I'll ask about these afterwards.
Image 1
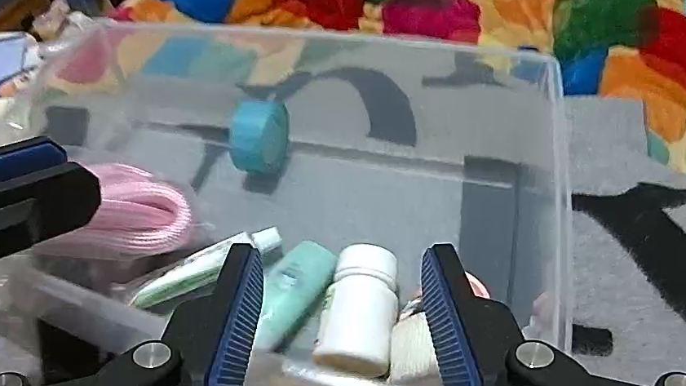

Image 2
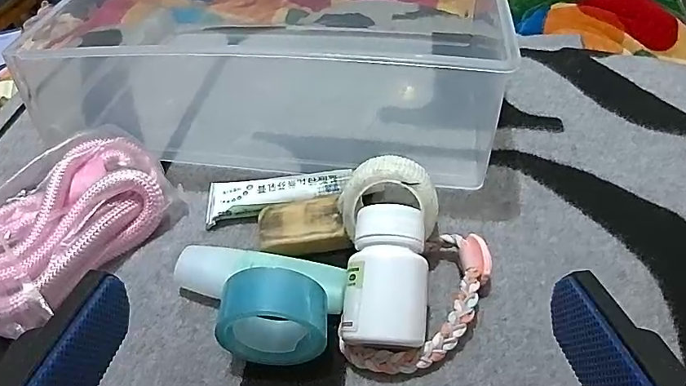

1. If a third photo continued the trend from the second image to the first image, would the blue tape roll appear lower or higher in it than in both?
Higher.
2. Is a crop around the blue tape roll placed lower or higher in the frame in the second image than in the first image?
Lower.
